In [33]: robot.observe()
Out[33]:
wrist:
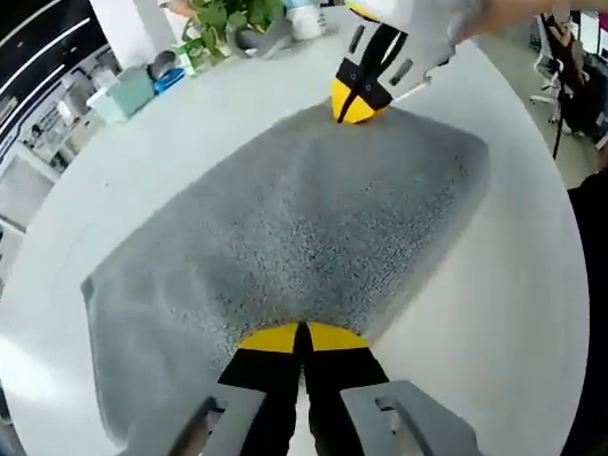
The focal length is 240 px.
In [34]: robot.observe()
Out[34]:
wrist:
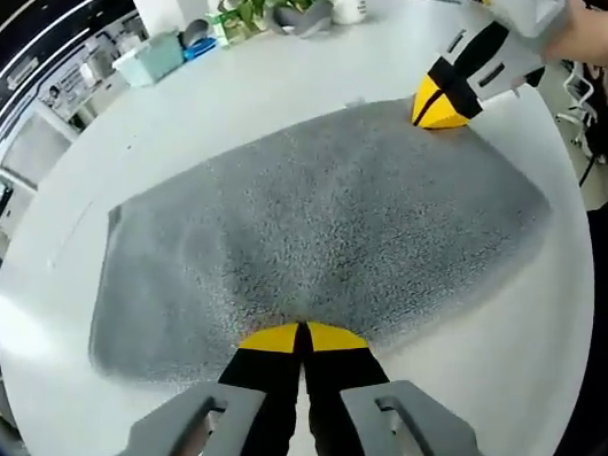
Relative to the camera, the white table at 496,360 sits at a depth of 0.090m.
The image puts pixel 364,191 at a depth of 0.151m.
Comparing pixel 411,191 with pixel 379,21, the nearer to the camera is pixel 411,191.
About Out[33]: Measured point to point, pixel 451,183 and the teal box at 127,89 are 0.777m apart.
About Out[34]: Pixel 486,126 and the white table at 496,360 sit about 0.214m from each other.
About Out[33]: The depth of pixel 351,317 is 0.113m.
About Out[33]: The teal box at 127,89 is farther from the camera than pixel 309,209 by 0.319m.
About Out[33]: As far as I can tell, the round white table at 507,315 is 0.098m from the camera.
